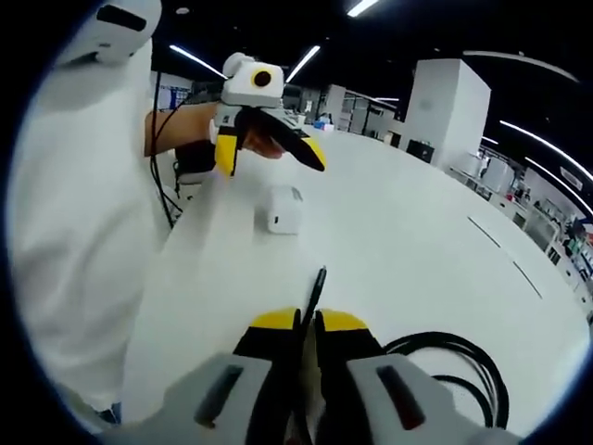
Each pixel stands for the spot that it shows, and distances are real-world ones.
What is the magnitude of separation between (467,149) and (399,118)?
1483mm

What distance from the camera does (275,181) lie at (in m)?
0.313

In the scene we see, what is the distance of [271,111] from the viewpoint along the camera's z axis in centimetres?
22.8

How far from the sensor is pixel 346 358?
0.062 metres

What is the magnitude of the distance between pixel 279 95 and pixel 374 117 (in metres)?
6.233

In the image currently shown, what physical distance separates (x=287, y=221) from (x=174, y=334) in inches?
5.52

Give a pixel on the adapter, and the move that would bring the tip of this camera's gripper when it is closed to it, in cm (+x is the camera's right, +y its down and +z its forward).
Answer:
(283,209), offset (-3.4, -7.0, 5.4)

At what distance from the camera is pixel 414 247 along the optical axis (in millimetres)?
218

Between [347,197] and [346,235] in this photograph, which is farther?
[347,197]

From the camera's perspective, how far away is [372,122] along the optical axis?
17.252 feet

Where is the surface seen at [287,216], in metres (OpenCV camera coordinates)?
(-0.019, -0.008, 0.186)

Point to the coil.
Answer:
(462, 372)

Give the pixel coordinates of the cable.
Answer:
(318, 283)

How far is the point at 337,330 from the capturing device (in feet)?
0.276

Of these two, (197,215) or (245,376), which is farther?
(197,215)

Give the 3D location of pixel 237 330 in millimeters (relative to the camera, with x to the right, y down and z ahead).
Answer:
(-44, 66, 104)

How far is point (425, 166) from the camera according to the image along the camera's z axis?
3.106 feet

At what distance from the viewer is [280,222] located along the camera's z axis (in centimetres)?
18.7

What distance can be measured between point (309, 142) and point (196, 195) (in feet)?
0.544

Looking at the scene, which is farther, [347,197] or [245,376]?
[347,197]
